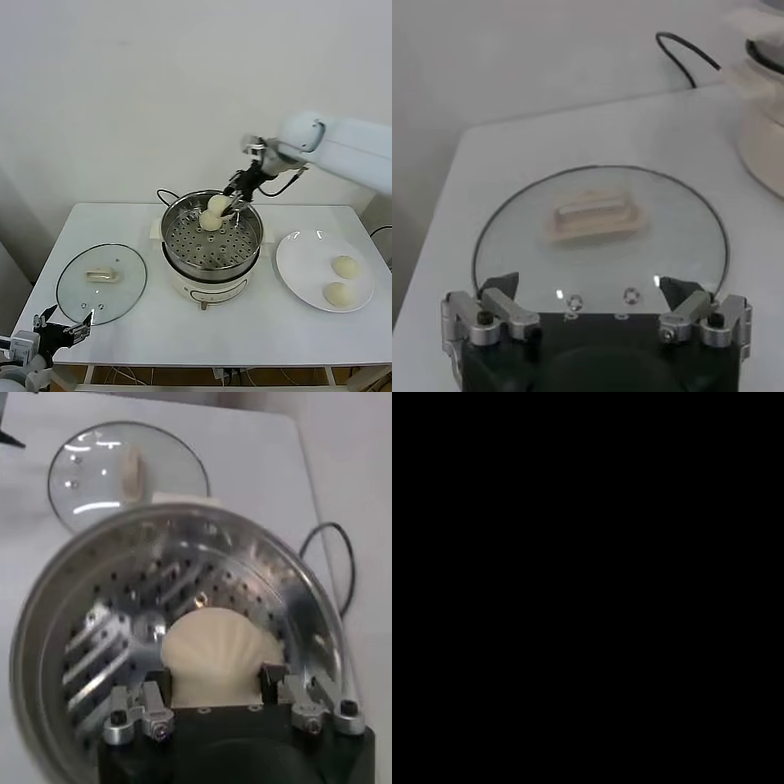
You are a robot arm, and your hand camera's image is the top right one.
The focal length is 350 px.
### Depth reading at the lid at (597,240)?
Roughly 39.7 cm.

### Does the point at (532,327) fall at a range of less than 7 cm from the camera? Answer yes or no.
No.

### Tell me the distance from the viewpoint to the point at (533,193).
Roughly 47.7 cm.

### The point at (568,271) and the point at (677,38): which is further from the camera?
The point at (677,38).

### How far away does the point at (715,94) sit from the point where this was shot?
Roughly 66.2 cm.

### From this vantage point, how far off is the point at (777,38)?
Roughly 32.6 cm.

